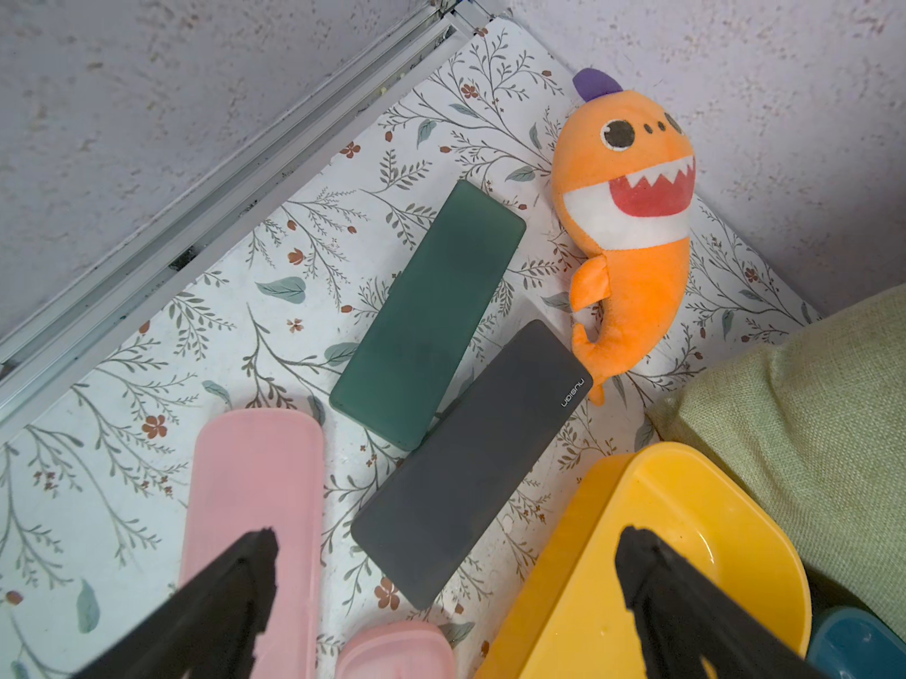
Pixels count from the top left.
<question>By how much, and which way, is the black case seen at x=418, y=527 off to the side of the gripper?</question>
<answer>1.0 inches left.</answer>
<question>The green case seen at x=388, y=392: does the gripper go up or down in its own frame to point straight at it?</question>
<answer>Move the gripper down.</answer>
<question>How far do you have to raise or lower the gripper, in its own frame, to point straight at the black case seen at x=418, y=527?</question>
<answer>It's 4.8 inches down.</answer>
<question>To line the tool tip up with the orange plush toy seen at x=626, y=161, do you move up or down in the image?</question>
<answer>I'd say up.</answer>
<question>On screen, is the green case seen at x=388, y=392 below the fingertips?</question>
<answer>No.</answer>
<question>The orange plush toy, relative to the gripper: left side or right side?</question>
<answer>Right, no doubt.</answer>
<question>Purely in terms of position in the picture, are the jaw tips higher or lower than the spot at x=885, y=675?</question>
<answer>The jaw tips are higher in the picture.</answer>
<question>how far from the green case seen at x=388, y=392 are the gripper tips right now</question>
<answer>Roughly 6.6 inches.</answer>
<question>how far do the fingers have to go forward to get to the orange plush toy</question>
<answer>About 8.9 inches, forward only.</answer>
